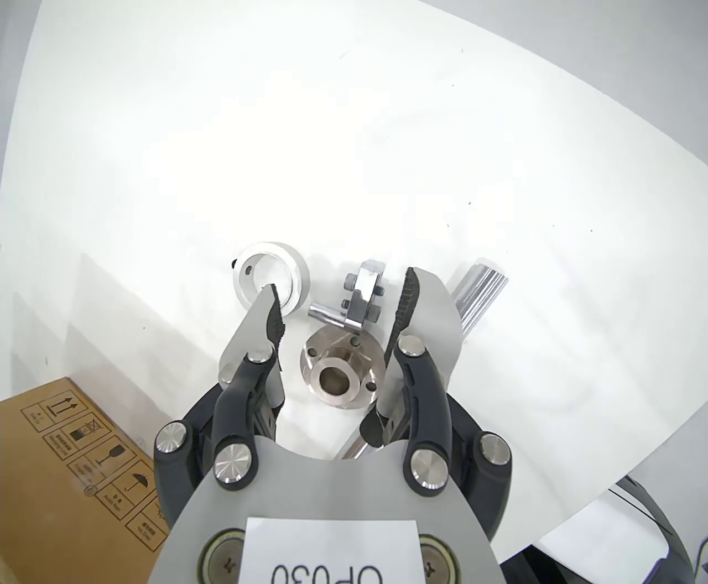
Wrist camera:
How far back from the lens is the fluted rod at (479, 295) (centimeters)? 13.3
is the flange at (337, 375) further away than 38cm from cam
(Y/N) N
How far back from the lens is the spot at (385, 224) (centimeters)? 15.0
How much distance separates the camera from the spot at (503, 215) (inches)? 5.2
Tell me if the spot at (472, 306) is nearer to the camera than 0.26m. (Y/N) Y
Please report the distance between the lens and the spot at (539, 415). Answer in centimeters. 14.0
